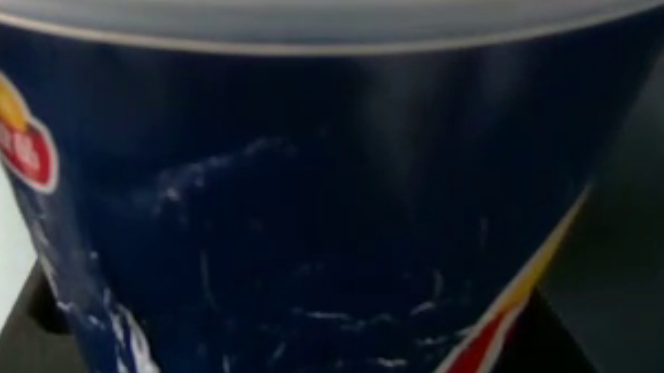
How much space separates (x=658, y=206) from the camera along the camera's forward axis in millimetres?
364

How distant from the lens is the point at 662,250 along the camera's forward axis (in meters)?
0.34

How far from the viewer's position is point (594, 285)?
0.34 meters

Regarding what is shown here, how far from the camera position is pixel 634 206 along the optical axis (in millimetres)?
365
